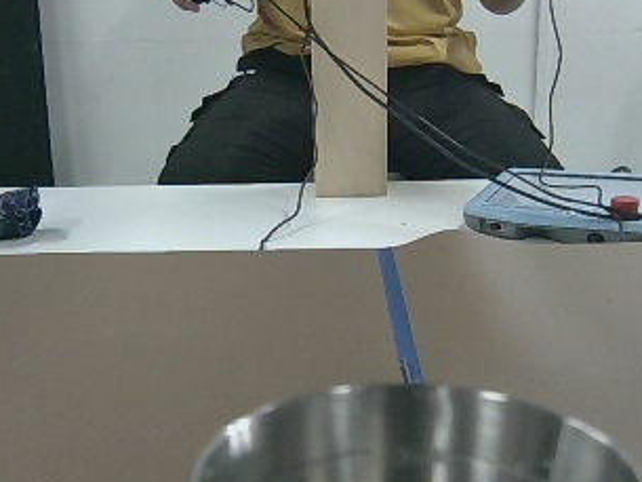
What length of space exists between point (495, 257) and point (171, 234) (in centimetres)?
55.6

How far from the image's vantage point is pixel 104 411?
0.43 meters

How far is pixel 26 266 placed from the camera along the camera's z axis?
648mm

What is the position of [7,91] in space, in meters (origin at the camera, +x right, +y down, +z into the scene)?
(-0.750, -0.358, 2.348)

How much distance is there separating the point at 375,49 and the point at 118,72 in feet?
4.54

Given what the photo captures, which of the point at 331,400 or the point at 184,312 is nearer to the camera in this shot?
the point at 331,400

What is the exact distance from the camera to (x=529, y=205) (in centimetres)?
107.7

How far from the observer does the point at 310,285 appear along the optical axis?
59.6 cm

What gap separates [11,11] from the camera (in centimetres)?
230.6

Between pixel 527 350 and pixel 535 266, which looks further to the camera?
pixel 535 266

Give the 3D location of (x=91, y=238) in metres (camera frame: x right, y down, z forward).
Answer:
(-0.257, -0.002, 1.098)

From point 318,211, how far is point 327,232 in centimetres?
10.3

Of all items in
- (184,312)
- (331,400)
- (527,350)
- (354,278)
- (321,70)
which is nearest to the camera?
(331,400)

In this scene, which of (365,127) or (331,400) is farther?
(365,127)

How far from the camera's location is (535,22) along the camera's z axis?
2493 millimetres

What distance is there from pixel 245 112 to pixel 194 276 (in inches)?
36.70

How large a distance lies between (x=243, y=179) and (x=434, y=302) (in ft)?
2.97

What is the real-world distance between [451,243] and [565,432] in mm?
398

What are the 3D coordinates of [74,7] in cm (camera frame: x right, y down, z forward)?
(-60.9, -57.8, 243.1)

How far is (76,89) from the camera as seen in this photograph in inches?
97.81

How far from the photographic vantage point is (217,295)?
581 millimetres

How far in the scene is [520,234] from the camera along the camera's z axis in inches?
41.61

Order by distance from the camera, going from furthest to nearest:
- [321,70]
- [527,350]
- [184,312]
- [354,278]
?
1. [321,70]
2. [354,278]
3. [184,312]
4. [527,350]
